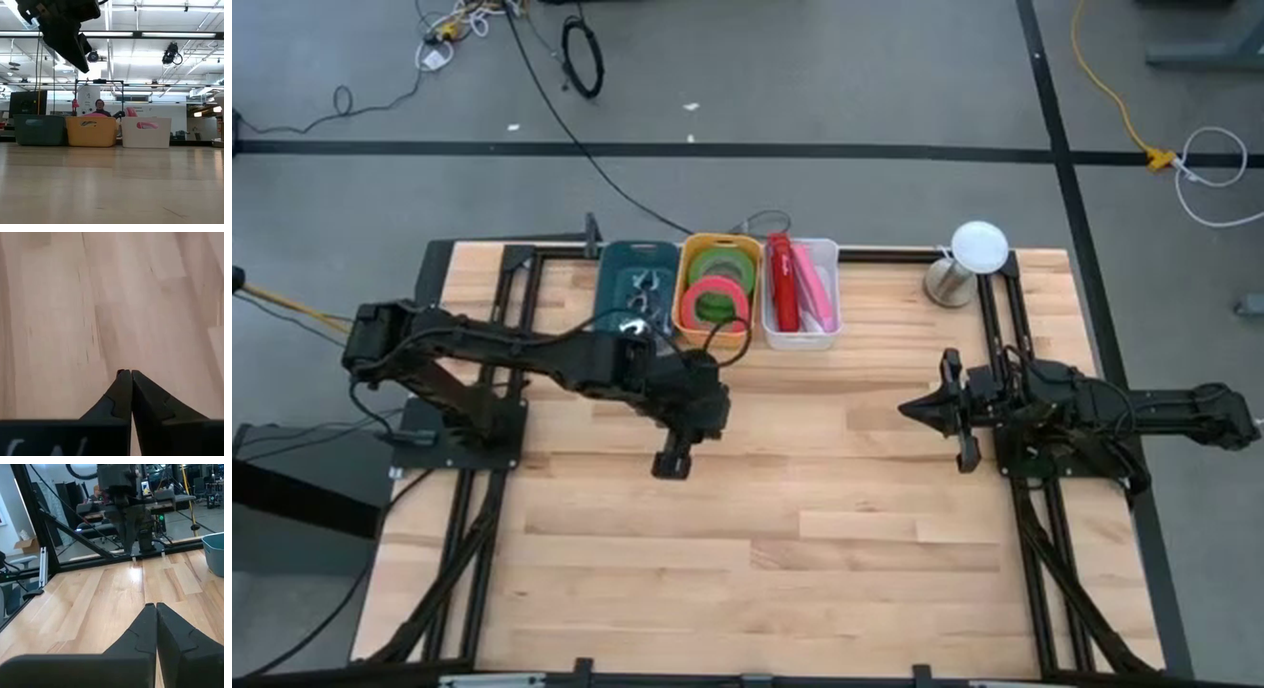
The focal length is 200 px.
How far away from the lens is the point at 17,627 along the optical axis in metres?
0.494

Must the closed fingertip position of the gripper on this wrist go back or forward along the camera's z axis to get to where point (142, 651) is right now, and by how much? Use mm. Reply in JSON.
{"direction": "back", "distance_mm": 48}

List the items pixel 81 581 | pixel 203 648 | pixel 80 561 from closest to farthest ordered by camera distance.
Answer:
pixel 203 648
pixel 81 581
pixel 80 561

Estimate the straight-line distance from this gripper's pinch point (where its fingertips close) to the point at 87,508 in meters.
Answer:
0.317

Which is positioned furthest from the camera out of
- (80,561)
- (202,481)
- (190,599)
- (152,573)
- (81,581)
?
(202,481)

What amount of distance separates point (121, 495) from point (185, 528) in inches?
127.58

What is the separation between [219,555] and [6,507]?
436.2 cm

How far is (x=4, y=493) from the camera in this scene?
13.089 ft

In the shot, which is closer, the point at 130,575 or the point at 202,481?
the point at 130,575

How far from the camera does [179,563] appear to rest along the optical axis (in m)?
0.620

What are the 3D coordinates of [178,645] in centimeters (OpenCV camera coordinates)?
(2.2, 2.3, 6.5)

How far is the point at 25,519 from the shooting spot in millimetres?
4249

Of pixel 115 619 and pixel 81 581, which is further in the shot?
pixel 81 581

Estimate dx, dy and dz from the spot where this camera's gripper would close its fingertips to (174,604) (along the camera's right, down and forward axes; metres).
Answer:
(0.110, 0.043, 0.314)

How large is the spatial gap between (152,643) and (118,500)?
1.096ft

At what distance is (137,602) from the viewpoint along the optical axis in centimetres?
46.4

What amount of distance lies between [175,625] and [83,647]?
0.325 m

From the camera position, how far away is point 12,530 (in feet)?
13.595

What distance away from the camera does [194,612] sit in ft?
1.242

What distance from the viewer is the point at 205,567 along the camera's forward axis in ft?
1.810

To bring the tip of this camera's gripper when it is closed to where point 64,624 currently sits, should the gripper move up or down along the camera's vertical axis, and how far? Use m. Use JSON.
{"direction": "down", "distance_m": 0.088}

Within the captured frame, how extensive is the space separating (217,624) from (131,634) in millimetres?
323

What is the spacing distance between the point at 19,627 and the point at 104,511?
1.083 feet

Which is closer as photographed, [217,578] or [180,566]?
[217,578]

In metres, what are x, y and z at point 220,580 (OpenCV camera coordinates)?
(0.265, 0.010, 0.464)

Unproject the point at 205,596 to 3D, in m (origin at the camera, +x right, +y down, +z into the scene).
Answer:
(0.203, 0.045, 0.418)

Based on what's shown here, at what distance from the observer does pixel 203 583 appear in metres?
0.472
